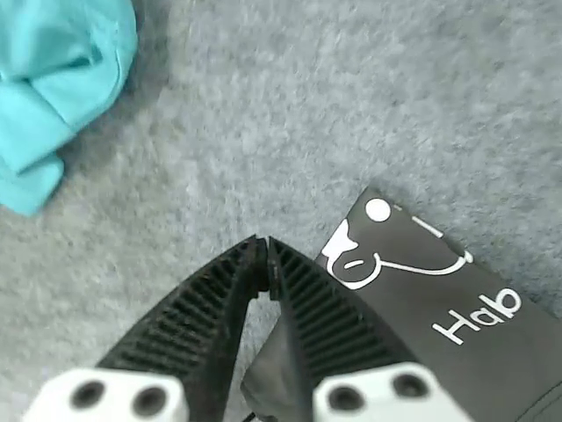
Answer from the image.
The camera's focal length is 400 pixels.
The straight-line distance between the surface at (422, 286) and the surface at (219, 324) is 5.7 inches.
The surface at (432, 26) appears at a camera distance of 6.7 inches.
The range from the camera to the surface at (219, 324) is 3.8 inches.
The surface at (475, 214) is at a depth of 8.0 inches.
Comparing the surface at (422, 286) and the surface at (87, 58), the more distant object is the surface at (422, 286).
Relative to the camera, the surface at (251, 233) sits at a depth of 8.5 inches.
